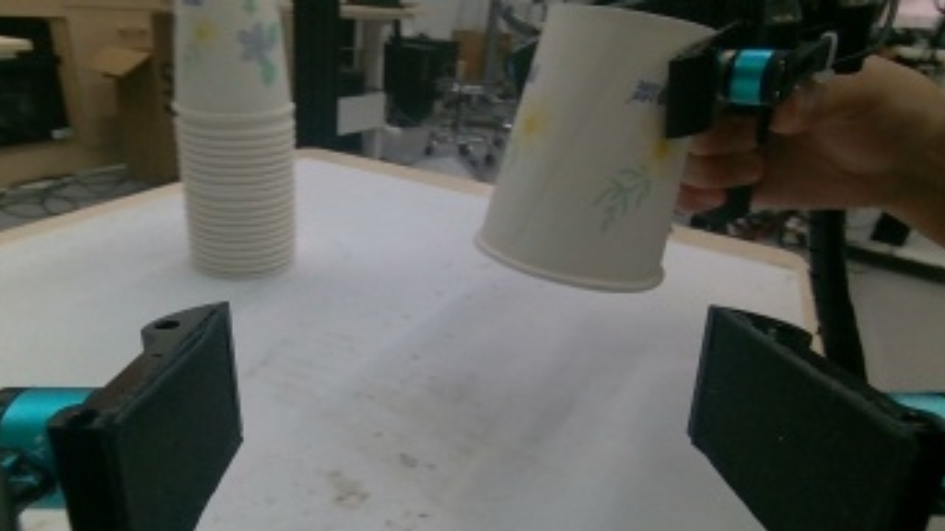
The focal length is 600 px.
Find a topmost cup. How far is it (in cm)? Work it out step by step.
Pixel: (230, 42)
Opposite edges: (175, 56), (283, 56)
Apparent span = 283 − 175 = 108 px
Real span ≈ 6.1 cm
Depth = focal length × real span / apparent span = 600 × 6.1 / 108 = 33.9 cm
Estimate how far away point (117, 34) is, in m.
2.616
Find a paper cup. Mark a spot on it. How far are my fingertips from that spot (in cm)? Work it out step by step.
Where the fingertips would meet: pixel (463, 370), depth ≈ 11.4 cm
Paper cup: pixel (576, 228), depth ≈ 19.3 cm
Forward = object depth − fingertip depth = 19.3 − 11.4 = 7.9 cm
Right of the fingertips ≈ 4.3 cm
Down from the fingertips ≈ -4.1 cm
Straight-line distance = √(forward² + right² + down²) = √(7.9² + 4.3² + (-4.1)²) = 9.9 cm
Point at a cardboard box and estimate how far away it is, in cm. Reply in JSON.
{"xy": [134, 64], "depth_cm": 239.7}
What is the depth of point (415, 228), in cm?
50.4
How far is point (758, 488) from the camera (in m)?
0.087
